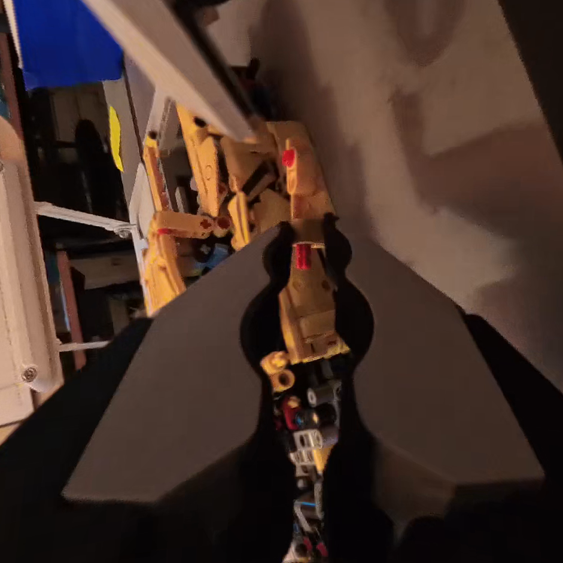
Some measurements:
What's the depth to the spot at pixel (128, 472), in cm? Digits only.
6.9
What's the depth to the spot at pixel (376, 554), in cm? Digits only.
14.4
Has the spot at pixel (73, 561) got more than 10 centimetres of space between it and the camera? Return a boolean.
False
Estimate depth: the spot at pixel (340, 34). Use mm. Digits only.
178
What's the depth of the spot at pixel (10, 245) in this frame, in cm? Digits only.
43.9
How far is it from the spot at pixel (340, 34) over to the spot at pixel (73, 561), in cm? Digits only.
17.9
